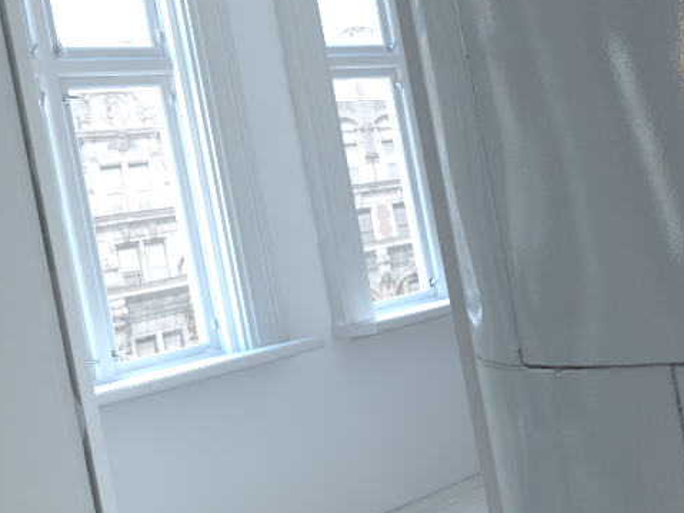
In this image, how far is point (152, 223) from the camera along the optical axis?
14.5ft

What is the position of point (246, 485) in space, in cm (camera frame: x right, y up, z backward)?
(-33, -80, -446)

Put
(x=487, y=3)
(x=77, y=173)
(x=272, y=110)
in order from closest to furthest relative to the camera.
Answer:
(x=487, y=3) < (x=77, y=173) < (x=272, y=110)

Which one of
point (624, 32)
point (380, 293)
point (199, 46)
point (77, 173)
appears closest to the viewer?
point (624, 32)

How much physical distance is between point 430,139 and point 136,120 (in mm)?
2985

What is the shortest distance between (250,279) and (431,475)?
1228 mm

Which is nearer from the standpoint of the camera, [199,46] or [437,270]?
[199,46]

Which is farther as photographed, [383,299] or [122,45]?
[383,299]

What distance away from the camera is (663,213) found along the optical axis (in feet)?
2.29

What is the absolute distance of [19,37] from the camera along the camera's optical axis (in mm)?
2717

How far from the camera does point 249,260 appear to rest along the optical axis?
177 inches

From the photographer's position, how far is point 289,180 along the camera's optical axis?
4.78 meters

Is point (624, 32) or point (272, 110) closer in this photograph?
point (624, 32)

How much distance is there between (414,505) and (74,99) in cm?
202

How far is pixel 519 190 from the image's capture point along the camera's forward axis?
2.60ft

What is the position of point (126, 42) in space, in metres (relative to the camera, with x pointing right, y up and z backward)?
(-0.74, 0.74, -4.43)

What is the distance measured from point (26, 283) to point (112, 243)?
164 centimetres

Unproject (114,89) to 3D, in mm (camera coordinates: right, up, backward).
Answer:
(-762, 564, -4363)

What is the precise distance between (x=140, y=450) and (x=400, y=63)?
2.07 m

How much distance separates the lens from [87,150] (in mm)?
4272

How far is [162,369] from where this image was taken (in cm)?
431

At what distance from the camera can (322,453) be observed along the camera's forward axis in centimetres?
472

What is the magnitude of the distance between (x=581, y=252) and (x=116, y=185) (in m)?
3.70
